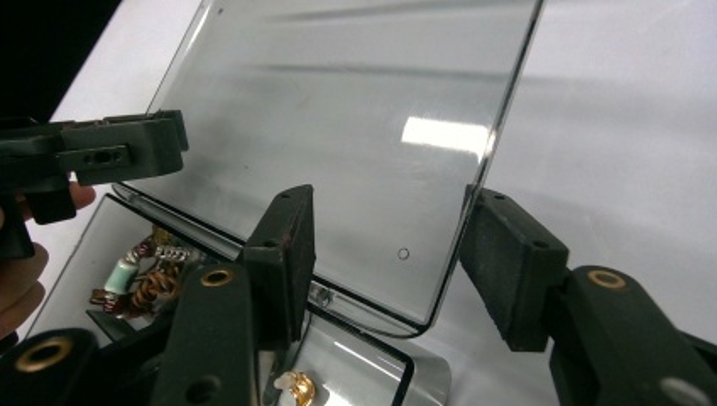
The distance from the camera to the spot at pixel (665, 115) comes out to 0.117 m.
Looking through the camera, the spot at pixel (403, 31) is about 0.188 m away.
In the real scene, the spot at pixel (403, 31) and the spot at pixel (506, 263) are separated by 0.149 m, point to point.
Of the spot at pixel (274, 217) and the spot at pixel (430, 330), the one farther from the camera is the spot at pixel (430, 330).
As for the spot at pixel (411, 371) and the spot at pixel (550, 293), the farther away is the spot at pixel (411, 371).
